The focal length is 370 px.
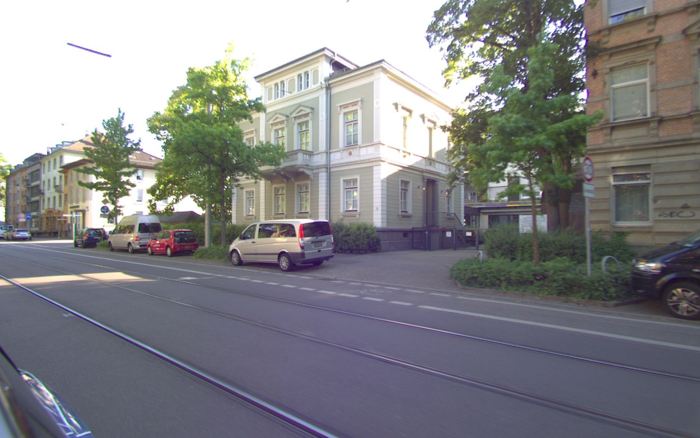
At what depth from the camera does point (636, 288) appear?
8.32m

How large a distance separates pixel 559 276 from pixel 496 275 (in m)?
1.41

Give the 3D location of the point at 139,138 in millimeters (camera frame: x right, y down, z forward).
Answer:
(-16493, -6072, 28558)

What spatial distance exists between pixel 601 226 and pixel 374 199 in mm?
9995

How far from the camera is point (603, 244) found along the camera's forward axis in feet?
41.7

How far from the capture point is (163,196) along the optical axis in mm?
31372

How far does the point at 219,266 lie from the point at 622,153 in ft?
52.4

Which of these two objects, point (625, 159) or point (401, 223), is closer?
point (625, 159)

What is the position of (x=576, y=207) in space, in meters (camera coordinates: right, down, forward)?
(10.23, -0.52, 16.76)

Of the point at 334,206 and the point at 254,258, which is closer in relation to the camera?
the point at 254,258

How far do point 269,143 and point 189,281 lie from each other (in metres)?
11.6

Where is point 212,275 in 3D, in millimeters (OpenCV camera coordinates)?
(-4482, 1798, 11933)

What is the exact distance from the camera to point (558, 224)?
15792mm

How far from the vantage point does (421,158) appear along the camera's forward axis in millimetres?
22816

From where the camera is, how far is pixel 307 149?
23.0 meters

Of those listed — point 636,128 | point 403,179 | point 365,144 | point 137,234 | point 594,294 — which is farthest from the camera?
point 137,234

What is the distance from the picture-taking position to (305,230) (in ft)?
43.9

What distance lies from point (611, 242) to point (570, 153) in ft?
26.7

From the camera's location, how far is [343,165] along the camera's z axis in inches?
824

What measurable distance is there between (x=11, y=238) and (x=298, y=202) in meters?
45.4

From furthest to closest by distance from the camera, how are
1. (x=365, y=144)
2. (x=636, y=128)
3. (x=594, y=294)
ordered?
(x=365, y=144)
(x=636, y=128)
(x=594, y=294)

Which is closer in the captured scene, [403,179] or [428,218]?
[403,179]

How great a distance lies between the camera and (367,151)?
19.9 m
